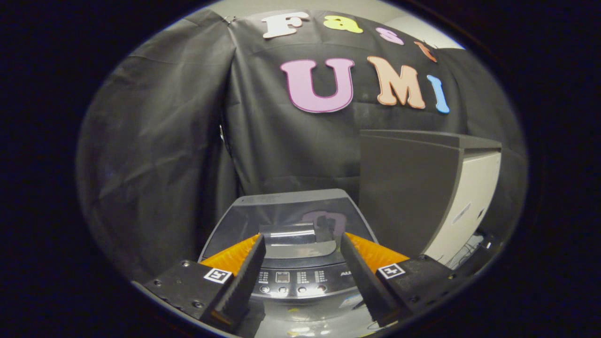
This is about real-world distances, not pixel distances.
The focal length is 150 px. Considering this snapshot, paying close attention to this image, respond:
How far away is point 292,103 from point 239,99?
0.16 metres

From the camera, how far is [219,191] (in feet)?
1.42

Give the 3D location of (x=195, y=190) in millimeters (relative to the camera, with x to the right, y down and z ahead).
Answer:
(-290, 46, 334)

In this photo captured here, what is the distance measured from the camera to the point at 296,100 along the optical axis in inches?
15.49

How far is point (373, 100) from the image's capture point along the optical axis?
1.267ft

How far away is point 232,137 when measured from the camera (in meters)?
0.42

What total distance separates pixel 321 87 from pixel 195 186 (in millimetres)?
477

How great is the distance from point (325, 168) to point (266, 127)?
229 millimetres

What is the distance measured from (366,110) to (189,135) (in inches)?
19.59

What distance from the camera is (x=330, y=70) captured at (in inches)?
14.07

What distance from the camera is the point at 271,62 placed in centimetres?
34.0

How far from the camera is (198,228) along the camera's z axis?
32.4 cm

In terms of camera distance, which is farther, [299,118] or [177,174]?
[299,118]

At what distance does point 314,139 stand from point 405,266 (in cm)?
42.4

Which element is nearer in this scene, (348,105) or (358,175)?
(348,105)

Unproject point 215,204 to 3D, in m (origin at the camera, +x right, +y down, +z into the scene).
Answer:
(-0.278, 0.105, 0.420)

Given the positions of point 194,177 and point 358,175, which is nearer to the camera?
point 194,177

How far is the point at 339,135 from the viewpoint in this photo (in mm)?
433

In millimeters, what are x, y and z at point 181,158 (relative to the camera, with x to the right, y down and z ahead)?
(-290, -44, 279)

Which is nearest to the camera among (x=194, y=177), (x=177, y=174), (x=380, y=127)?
(x=177, y=174)

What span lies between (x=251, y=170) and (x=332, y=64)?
0.46 meters

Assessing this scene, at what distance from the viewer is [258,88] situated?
1.243 feet

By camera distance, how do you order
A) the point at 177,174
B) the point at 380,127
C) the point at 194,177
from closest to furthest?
1. the point at 177,174
2. the point at 194,177
3. the point at 380,127
